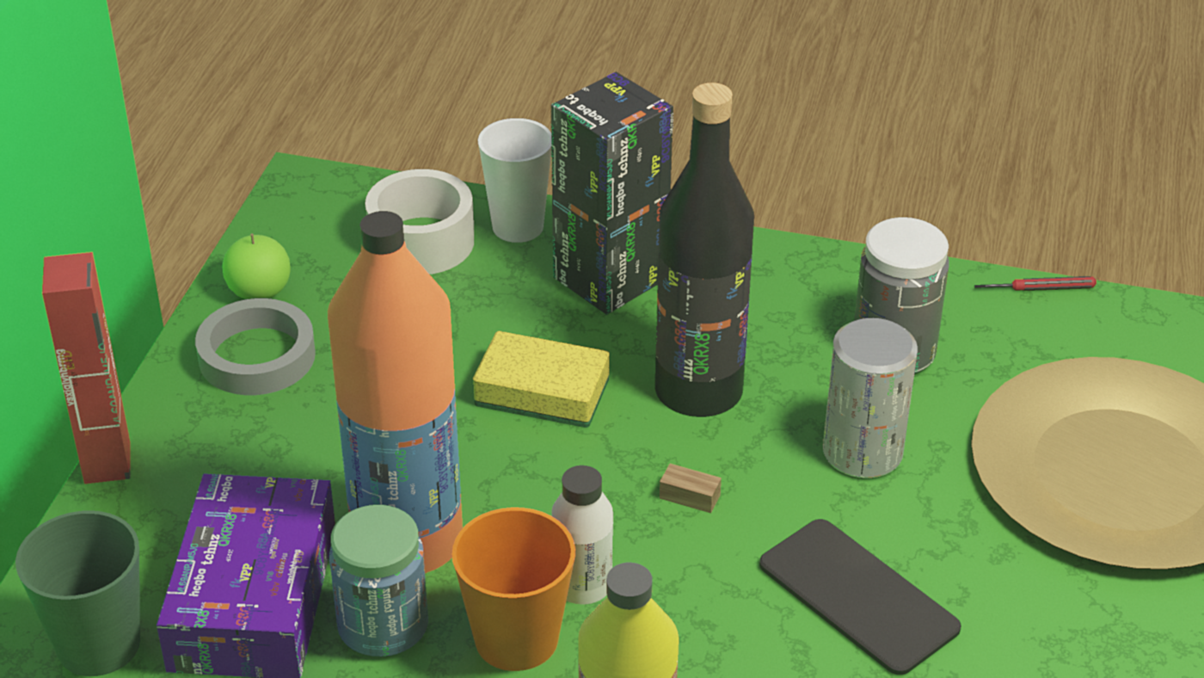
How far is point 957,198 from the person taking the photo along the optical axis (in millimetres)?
3568

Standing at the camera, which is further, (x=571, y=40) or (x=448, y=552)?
(x=571, y=40)

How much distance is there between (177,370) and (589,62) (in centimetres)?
218.3

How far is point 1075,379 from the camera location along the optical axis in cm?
177.4

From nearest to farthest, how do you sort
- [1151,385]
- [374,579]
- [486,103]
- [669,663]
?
[669,663] → [374,579] → [1151,385] → [486,103]

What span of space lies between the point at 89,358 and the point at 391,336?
0.945 ft

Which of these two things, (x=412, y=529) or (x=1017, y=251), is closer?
(x=412, y=529)

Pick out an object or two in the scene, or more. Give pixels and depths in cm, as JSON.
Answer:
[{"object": "cup", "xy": [516, 176], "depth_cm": 187.6}, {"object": "bottle", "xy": [397, 387], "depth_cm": 148.9}]

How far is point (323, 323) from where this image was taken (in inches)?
72.70

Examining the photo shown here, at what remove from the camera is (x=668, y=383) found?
1.746 meters

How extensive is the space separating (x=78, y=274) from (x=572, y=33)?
97.13 inches

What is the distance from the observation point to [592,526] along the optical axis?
5.067 ft

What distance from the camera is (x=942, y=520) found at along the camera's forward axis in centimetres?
166.4

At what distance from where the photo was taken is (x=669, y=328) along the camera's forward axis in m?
1.707

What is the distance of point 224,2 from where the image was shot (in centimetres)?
404.0

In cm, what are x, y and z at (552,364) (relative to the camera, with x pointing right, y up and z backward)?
(-4.2, -2.1, -175.7)

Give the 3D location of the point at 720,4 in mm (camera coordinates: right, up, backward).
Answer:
(230, 649, -4039)

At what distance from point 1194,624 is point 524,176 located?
2.296ft
